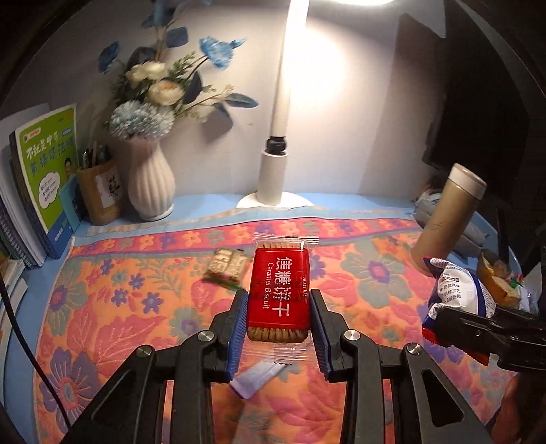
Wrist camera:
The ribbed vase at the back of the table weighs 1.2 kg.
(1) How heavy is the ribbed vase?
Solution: The ribbed vase weighs 1.2 kg.
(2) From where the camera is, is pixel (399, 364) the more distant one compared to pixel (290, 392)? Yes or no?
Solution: No.
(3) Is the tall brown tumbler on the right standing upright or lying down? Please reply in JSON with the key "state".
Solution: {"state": "upright"}
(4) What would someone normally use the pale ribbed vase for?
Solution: It is normally used to hold and display flowers.
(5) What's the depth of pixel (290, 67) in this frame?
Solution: 9.6 inches.
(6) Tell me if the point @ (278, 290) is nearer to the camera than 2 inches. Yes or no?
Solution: No.
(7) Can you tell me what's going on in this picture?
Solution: A dark gripper holds a red-labelled packet of biscuits above a table with a colourful floral cloth, with a vase of flowers, a lamp and books behind it.
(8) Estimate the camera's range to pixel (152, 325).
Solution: 7.7 inches.
